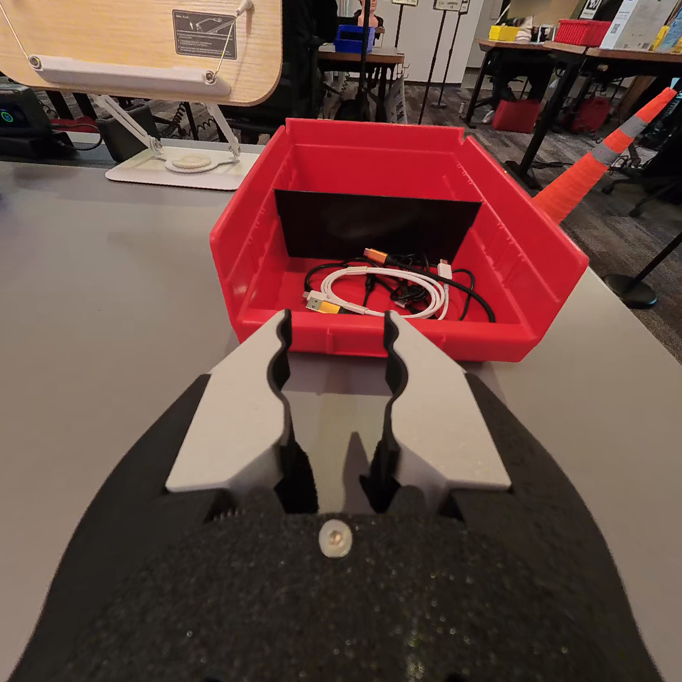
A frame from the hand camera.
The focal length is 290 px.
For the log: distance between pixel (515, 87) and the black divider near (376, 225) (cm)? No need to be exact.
500 cm
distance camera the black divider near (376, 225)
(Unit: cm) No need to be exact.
29 cm
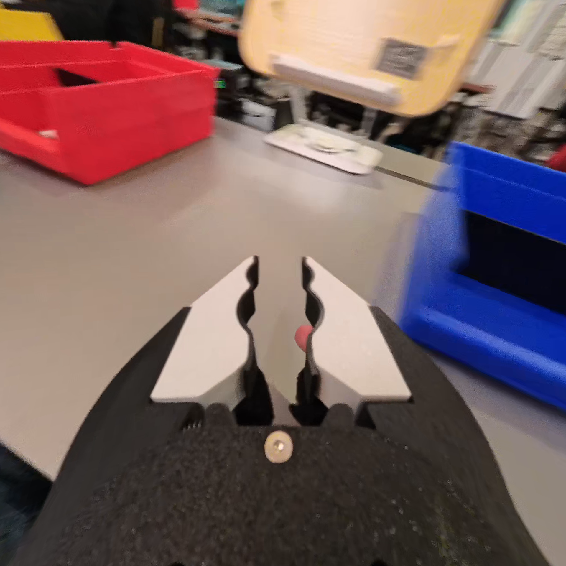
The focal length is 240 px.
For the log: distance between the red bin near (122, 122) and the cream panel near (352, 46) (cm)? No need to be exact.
35 cm
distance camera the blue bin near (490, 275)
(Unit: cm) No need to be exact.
28 cm
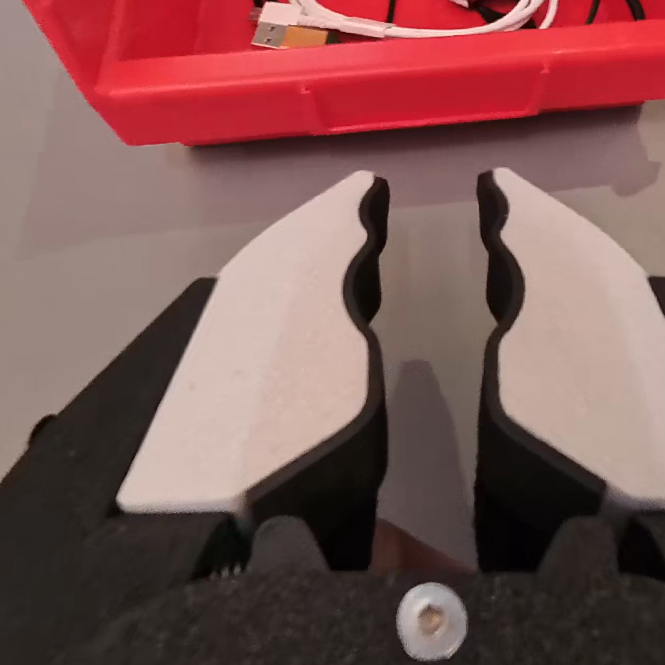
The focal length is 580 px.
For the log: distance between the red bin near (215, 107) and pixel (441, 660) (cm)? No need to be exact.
17 cm
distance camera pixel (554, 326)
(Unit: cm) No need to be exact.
8 cm
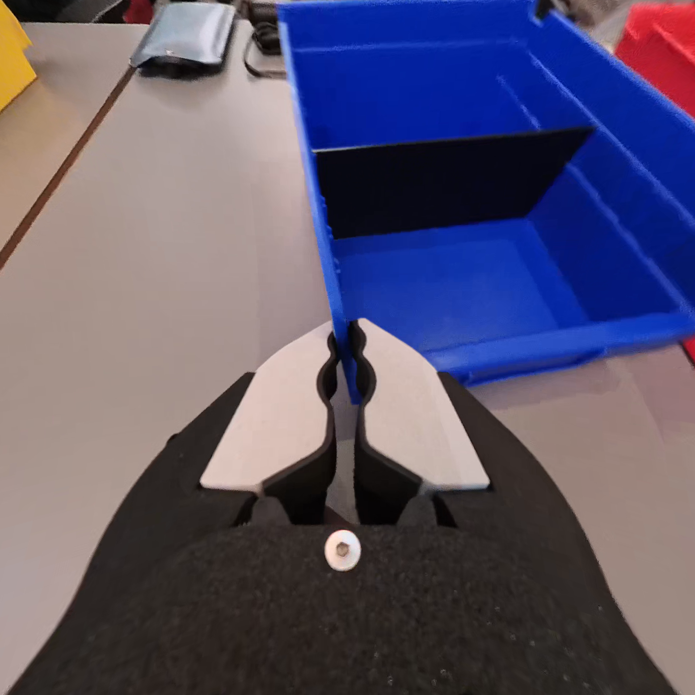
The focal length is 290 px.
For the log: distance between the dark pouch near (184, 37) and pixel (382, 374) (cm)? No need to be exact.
55 cm
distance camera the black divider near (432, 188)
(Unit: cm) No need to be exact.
22 cm
